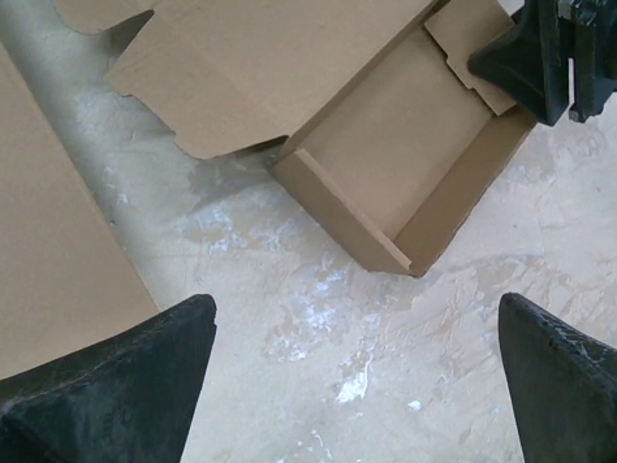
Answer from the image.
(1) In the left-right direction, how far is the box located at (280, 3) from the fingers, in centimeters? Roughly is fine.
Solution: Just about 5 cm to the left.
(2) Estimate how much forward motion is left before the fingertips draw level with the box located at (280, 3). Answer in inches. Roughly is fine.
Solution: 8 in from the fingertips.
